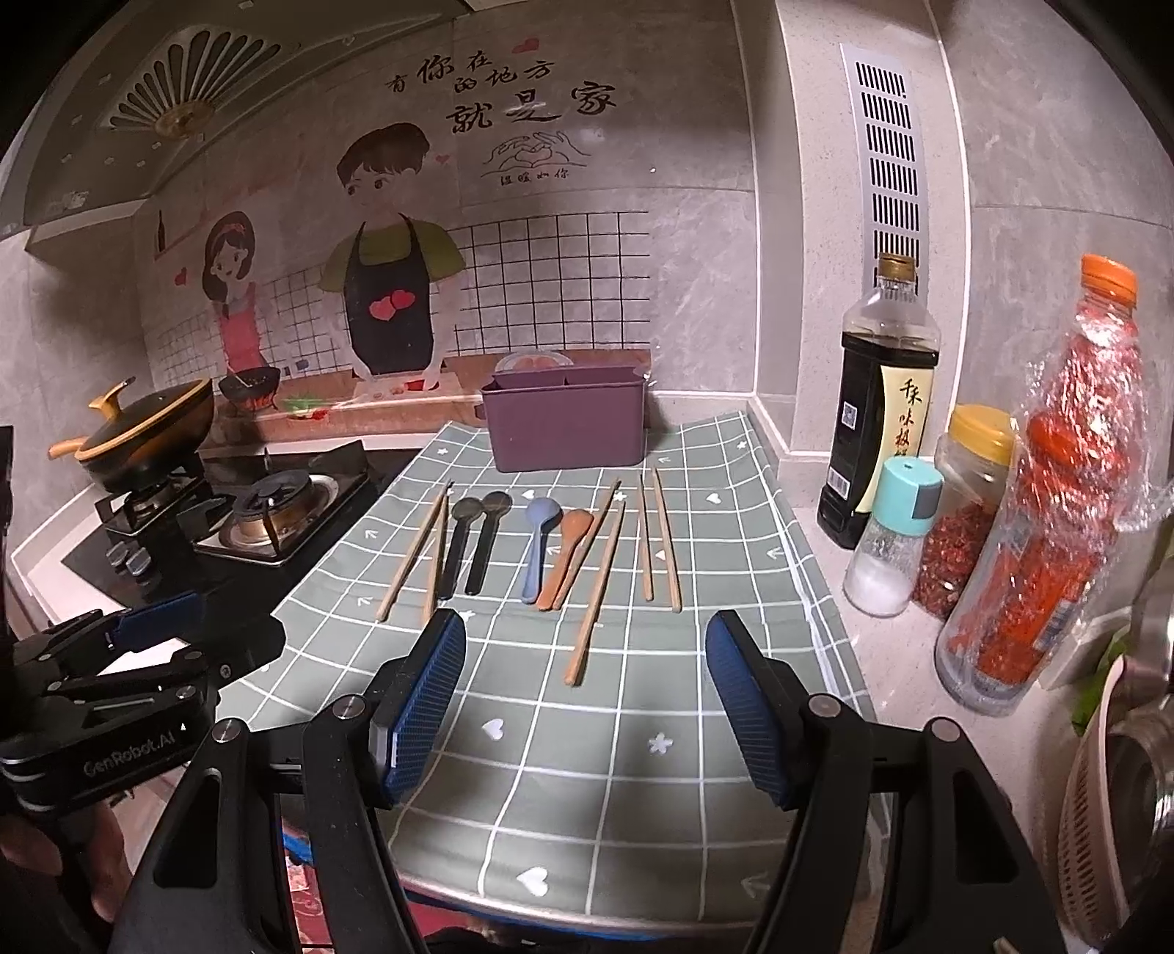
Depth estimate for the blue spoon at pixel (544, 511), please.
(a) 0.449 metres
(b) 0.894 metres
a
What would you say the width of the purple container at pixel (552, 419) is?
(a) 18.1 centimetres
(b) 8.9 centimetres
a
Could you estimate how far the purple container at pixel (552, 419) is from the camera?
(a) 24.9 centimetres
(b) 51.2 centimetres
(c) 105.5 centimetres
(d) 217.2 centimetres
b
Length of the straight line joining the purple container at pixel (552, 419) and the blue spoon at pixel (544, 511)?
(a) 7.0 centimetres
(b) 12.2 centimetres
b
